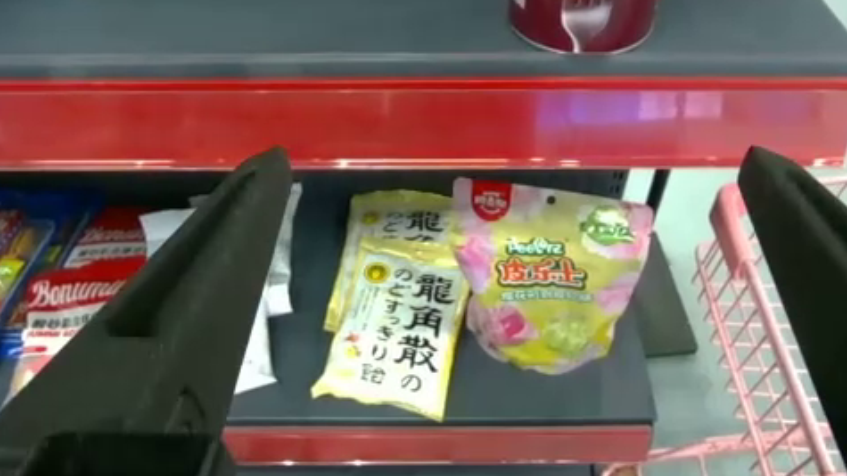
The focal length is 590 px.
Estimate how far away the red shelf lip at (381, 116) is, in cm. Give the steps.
Real size: about 3.9 cm
Edge pixels: (381, 78), (381, 166)
Apparent size = 166 - 78 = 88 px
Distance from the camera = focal length * real size / apparent size = 590 * 3.9 / 88 = 26.1 cm
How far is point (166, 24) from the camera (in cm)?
27.4
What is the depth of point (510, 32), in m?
0.262
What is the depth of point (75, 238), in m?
0.701
